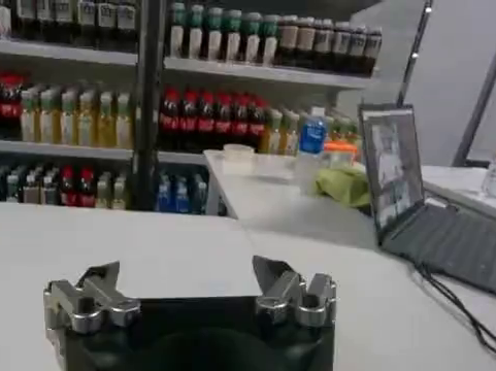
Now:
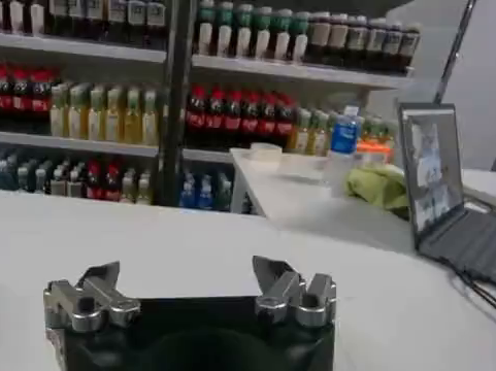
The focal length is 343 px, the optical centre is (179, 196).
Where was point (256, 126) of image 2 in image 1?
[229, 127]
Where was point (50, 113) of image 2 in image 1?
[20, 118]
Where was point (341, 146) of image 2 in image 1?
[309, 147]
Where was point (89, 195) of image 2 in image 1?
[63, 201]
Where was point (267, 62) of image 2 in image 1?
[238, 64]
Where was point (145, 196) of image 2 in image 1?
[121, 200]
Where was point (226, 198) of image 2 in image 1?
[201, 199]
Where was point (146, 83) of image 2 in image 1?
[119, 86]
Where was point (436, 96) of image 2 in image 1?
[399, 96]
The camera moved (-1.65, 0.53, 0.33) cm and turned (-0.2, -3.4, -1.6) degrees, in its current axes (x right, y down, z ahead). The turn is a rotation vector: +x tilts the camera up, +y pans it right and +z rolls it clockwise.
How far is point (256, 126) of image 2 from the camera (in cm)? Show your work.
In image 1: (229, 127)
Lens distortion: small
Without the rotation = (229, 127) rotated by (0.2, 3.4, 1.6) degrees = (252, 127)
Shift in x = 252 − 256 = -4 px, too small to triangulate
Estimated depth ≈ 136.8 cm
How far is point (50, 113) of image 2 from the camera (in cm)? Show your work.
In image 1: (20, 118)
Lens distortion: small
Without the rotation = (20, 118) rotated by (0.2, 3.4, 1.6) degrees = (46, 115)
Shift in x = 46 − 50 = -4 px, too small to triangulate
Estimated depth ≈ 135.5 cm
